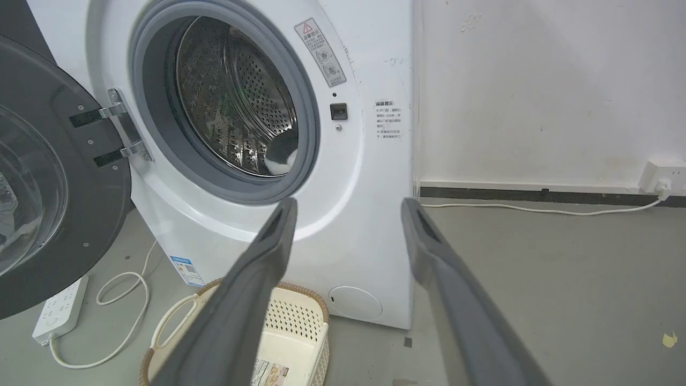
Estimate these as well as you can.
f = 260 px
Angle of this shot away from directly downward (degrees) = 57
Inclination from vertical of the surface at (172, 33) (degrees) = 64
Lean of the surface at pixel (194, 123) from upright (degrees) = 9
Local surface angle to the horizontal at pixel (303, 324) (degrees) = 79
